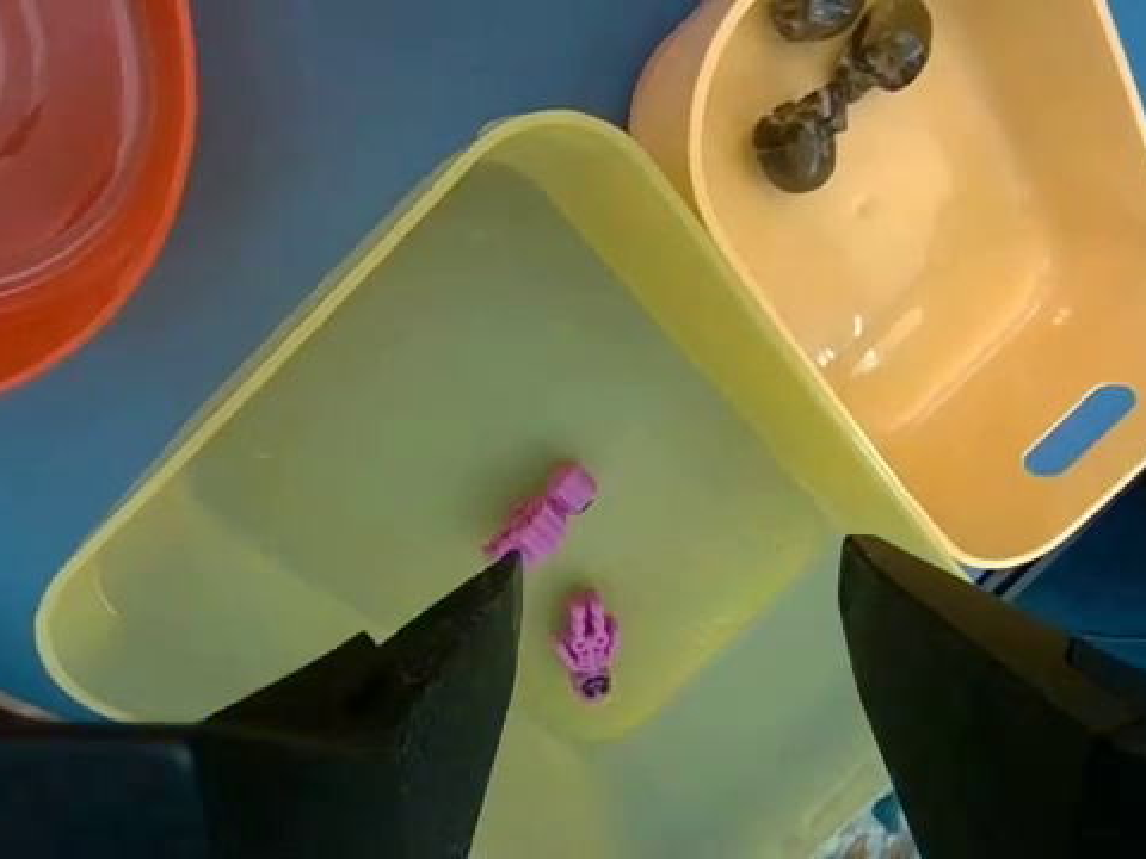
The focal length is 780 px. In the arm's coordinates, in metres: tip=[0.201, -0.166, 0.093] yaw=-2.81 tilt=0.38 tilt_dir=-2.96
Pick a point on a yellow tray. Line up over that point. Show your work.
Yellow tray: at (476, 361)
Spot straight below the gripper: (490, 370)
Offset right in the picture ≈ -0.003 m
Offset up in the picture ≈ 0.003 m
Picture right, in the arm's axes = (cos(yaw), sin(yaw)) = (cos(-2.81), sin(-2.81)) = (-0.946, -0.326)
Picture up, in the arm's axes = (-sin(yaw), cos(yaw)) = (0.326, -0.946)
Move = offset right × picture right + offset up × picture up = -0.003 × (-0.946, -0.326) + 0.003 × (0.326, -0.946) = (0.004, -0.002) m
New position = tip + move = (0.201, -0.166) + (0.004, -0.002) = (0.205, -0.168) m
Length of the move = √(0.004² + (-0.002)²) = 0.004 m
Lined up already (within 0.02 m)? 0.004 < 0.02, so yes
